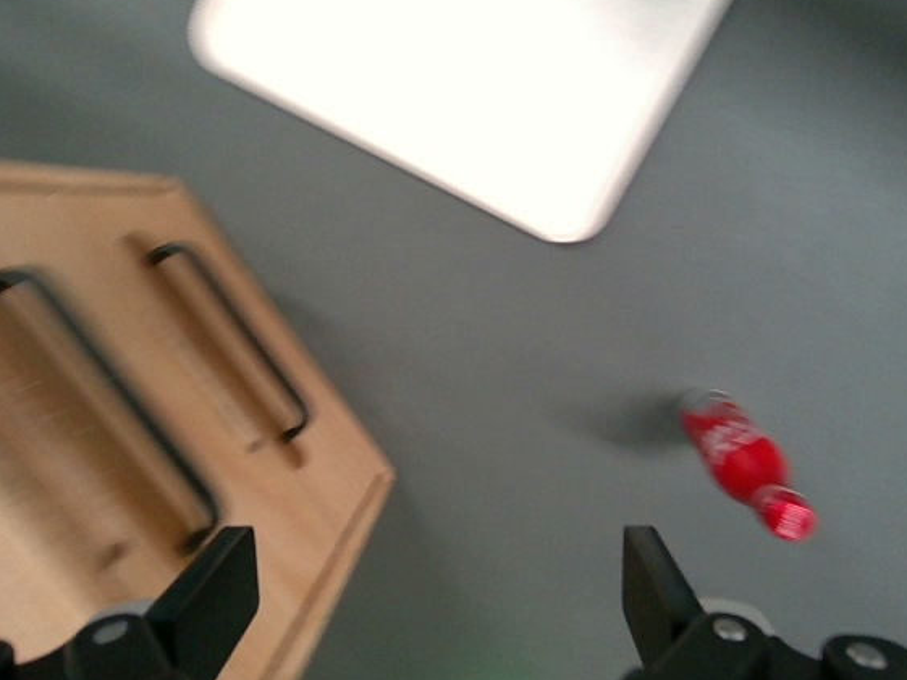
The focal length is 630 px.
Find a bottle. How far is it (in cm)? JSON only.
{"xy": [746, 462], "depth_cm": 44.8}
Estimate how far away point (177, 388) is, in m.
0.39
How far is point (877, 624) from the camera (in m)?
0.60
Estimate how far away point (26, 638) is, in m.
0.24
